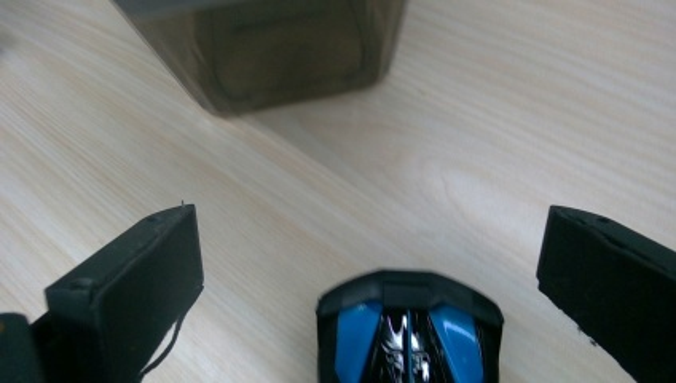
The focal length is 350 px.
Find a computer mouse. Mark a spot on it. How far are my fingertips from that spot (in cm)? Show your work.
Where the fingertips would meet: pixel (364, 211), depth ≈ 11.2 cm
Computer mouse: pixel (408, 326), depth ≈ 12.6 cm
Ahead = object depth - fingertip depth = 12.6 - 11.2 = 1.4 cm
Right of the fingertips ≈ 1.7 cm
Down from the fingertips ≈ 4.3 cm
Straight-line distance = √(ahead² + right² + down²) = √(1.4² + 1.7² + 4.3²) = 4.8 cm
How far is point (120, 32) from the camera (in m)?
0.25
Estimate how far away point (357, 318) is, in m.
0.13
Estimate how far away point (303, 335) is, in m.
0.16
